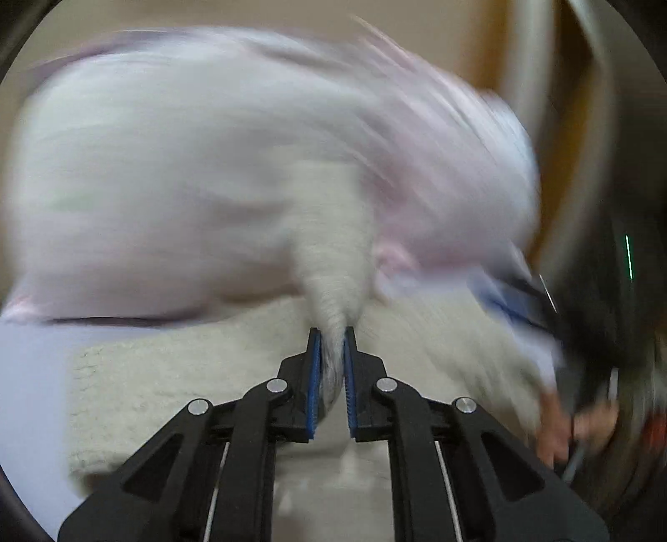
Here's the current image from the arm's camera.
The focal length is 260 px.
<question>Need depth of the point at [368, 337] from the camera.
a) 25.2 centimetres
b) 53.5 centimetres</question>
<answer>a</answer>
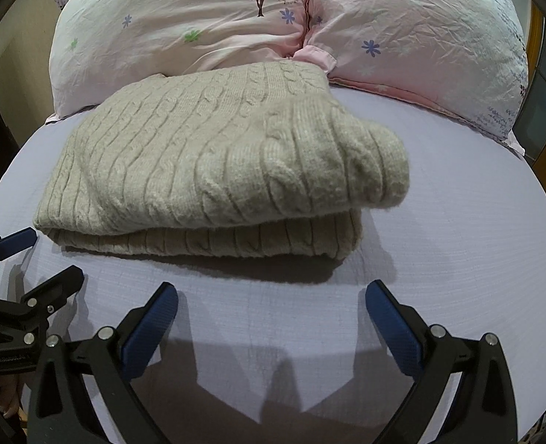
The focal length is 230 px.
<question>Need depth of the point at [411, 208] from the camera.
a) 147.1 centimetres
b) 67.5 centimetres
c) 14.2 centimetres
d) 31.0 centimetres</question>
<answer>c</answer>
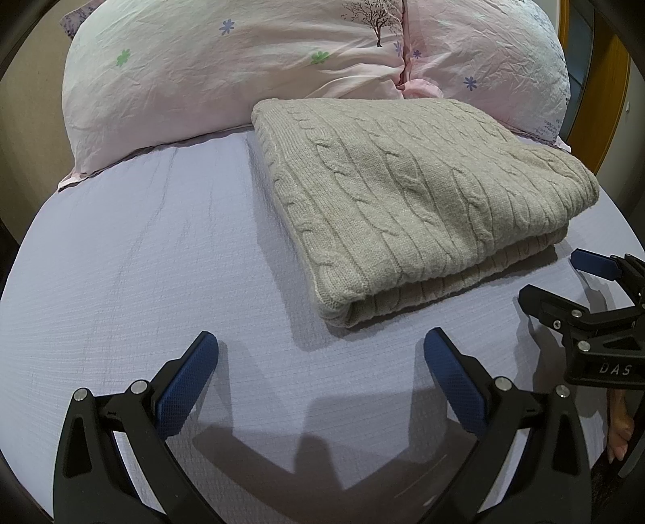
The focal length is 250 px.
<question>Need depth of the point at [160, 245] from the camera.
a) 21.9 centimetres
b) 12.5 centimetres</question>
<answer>b</answer>
